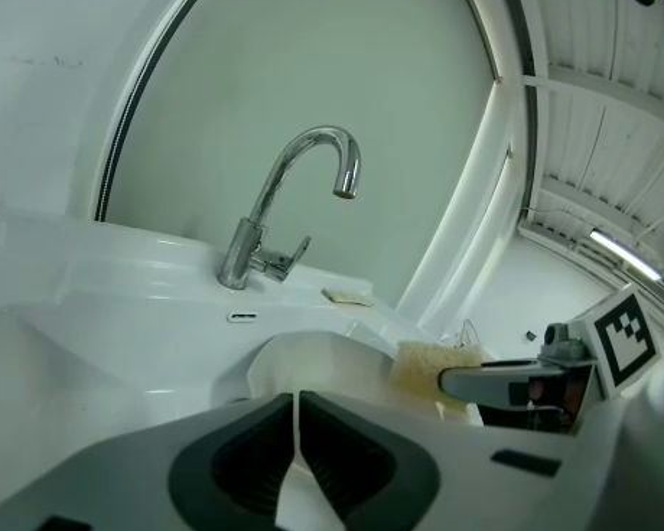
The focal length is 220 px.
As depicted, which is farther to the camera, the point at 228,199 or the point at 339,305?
the point at 339,305

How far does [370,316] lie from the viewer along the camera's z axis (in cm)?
56.1

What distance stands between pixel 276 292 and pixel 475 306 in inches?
144.07

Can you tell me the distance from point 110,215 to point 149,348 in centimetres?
29.9

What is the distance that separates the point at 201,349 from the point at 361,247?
2.423 ft

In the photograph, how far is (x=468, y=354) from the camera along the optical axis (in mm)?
190

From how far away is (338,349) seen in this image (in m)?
0.429

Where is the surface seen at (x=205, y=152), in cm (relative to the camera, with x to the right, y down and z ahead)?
(-25.1, -24.2, 38.0)

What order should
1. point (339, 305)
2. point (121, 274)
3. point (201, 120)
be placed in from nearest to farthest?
1. point (121, 274)
2. point (201, 120)
3. point (339, 305)

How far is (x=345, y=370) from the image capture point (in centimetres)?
41.8

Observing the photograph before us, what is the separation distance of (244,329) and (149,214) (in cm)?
31.2

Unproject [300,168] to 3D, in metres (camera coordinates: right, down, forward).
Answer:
(-0.077, -0.261, 0.556)

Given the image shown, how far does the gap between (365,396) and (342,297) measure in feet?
0.816

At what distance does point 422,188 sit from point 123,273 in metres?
1.193

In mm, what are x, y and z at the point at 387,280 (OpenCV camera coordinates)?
(313, 83, 1227)

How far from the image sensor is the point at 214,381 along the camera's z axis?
0.279 metres

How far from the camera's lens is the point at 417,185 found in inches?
40.29

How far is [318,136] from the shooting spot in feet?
0.801

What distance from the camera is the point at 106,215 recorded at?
28.1 centimetres

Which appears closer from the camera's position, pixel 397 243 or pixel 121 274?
pixel 121 274

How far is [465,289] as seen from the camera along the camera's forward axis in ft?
7.972

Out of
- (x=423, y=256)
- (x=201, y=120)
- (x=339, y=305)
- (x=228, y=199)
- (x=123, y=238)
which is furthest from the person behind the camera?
(x=423, y=256)

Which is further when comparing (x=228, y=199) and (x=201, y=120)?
(x=228, y=199)
